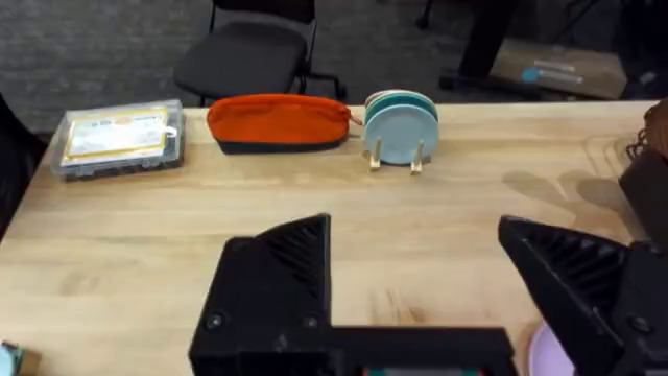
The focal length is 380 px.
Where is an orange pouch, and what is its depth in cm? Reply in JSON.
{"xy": [280, 120], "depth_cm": 61.5}
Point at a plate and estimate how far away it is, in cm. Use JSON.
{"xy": [545, 355], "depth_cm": 48.0}
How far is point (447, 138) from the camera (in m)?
0.68
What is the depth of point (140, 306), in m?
0.52
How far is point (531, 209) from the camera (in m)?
0.60
